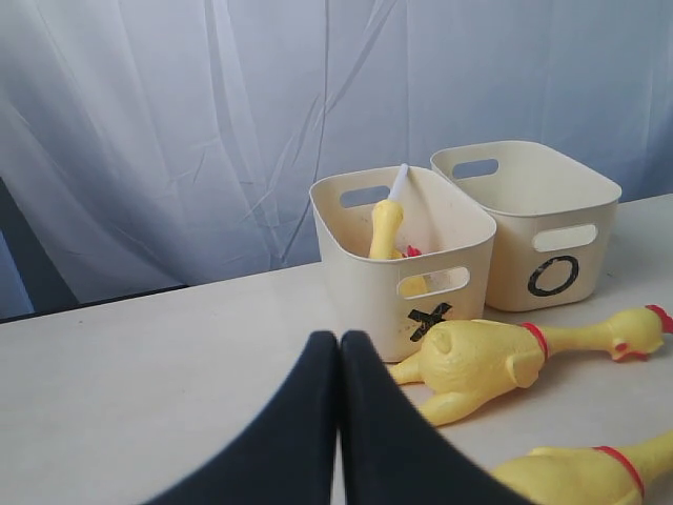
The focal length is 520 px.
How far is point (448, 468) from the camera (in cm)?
6.7
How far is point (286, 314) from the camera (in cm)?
68.1
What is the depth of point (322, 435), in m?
0.08
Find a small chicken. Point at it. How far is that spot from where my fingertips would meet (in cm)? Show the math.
Where the fingertips would meet: pixel (342, 367), depth ≈ 12.0 cm
Small chicken: pixel (470, 362), depth ≈ 49.2 cm
Ahead = object depth − fingertip depth = 49.2 − 12.0 = 37.2 cm
Right of the fingertips ≈ 12.6 cm
Down from the fingertips ≈ 9.4 cm
Distance = √(ahead² + right² + down²) = √(37.2² + 12.6² + 9.4²) = 40.4 cm
